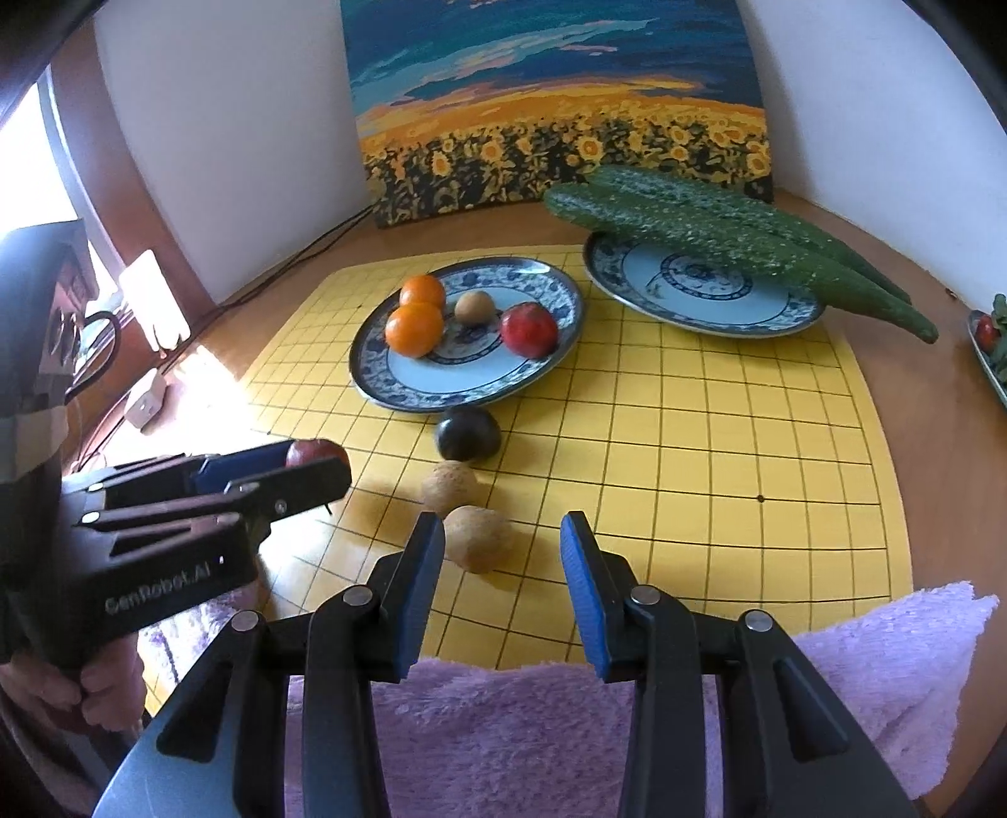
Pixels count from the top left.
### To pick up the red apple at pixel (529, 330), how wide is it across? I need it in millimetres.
29 mm

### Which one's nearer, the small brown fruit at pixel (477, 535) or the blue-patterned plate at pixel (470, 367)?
the small brown fruit

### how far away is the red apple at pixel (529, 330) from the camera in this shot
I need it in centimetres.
18.8 cm

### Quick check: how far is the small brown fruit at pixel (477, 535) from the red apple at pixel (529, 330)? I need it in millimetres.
104 mm

